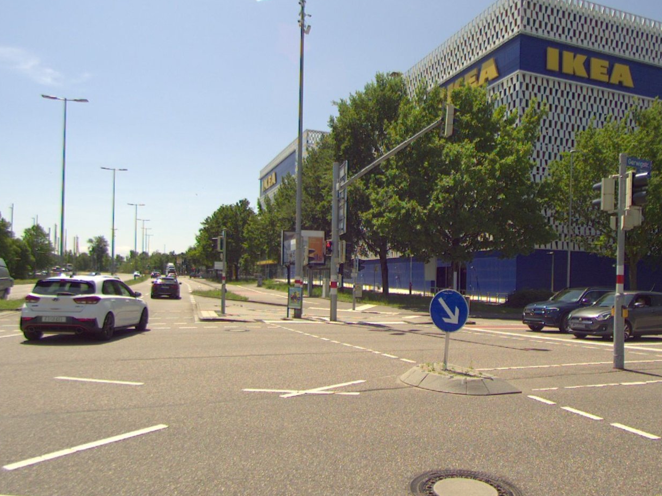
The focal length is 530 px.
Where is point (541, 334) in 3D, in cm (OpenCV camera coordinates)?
(622, 247, 1519)

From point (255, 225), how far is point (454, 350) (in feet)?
196

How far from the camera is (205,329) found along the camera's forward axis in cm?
1445

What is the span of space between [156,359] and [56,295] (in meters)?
3.44

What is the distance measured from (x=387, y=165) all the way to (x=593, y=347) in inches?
1104

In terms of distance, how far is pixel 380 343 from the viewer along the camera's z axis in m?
11.7

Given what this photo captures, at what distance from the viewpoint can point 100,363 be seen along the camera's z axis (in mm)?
8531

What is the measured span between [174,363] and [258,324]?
7.91m

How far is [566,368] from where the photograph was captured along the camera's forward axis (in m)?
8.19

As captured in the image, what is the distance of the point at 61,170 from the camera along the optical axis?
113 feet

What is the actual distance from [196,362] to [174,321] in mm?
8812

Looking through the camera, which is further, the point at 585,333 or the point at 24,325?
the point at 585,333

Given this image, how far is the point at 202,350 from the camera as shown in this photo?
10.1 m

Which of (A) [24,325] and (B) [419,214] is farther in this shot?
(B) [419,214]

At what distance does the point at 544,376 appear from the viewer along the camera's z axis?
7.46m

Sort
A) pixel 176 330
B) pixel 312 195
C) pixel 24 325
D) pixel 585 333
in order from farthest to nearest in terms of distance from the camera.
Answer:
pixel 312 195 > pixel 585 333 > pixel 176 330 > pixel 24 325

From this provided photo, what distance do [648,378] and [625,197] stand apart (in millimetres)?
2821

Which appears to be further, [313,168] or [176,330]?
[313,168]

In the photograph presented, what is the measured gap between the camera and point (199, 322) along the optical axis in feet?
53.7

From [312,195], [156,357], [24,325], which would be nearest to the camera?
[156,357]

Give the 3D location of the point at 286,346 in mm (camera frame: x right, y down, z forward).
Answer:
(-916, 1985, 10957)

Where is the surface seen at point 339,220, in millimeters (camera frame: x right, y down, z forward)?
(365, -1120, 22024)

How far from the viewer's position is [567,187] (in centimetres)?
3309
